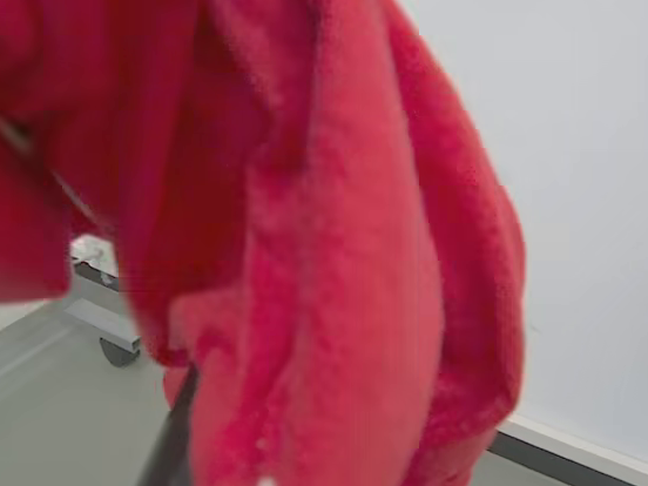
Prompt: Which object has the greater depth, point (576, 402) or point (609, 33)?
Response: point (576, 402)

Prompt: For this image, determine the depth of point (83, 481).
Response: 24.6in

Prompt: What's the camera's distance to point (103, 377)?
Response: 29.8in

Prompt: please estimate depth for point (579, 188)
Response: 22.2in

